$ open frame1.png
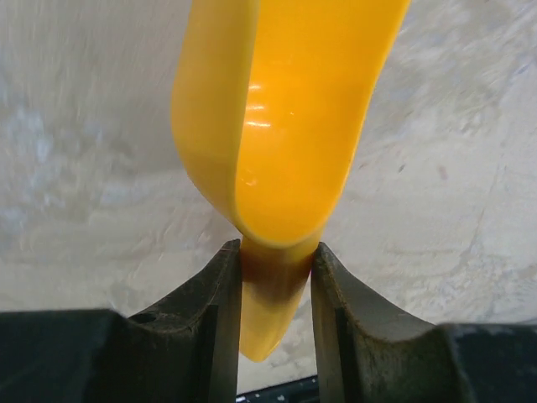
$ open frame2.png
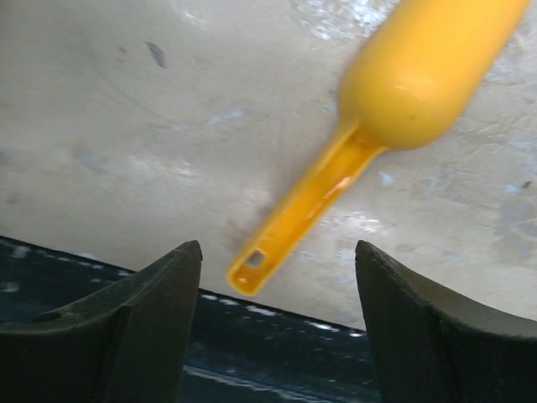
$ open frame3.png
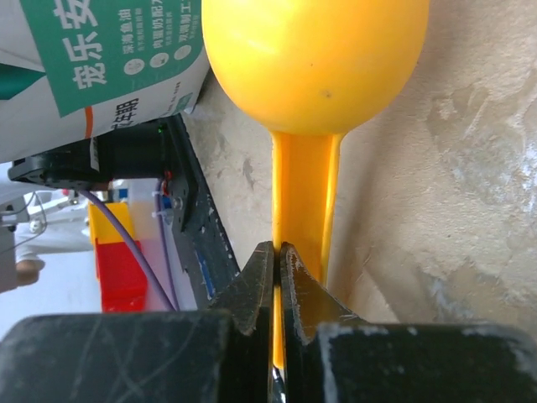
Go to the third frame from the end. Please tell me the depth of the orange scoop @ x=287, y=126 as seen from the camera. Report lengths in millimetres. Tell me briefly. The orange scoop @ x=287, y=126 sits about 132 millimeters away.
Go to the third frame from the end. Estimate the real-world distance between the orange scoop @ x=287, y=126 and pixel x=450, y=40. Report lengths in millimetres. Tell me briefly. Somewhere around 128 millimeters.
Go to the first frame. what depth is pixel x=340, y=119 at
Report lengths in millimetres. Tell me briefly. Looks like 131 millimeters.
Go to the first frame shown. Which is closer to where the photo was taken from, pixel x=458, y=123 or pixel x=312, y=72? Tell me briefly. It looks like pixel x=312, y=72 is nearer.
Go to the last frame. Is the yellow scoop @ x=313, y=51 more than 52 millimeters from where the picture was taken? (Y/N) Y
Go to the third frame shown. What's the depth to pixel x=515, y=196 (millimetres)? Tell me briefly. Looks like 93 millimeters.
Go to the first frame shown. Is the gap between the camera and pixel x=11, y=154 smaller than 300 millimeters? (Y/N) Y
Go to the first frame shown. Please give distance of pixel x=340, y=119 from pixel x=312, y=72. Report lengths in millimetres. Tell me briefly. roughly 19 millimeters
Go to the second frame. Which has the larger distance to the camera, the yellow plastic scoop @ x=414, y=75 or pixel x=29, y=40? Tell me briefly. Pixel x=29, y=40 is deeper.
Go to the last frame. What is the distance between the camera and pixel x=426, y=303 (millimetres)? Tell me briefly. I'd estimate 122 millimeters.
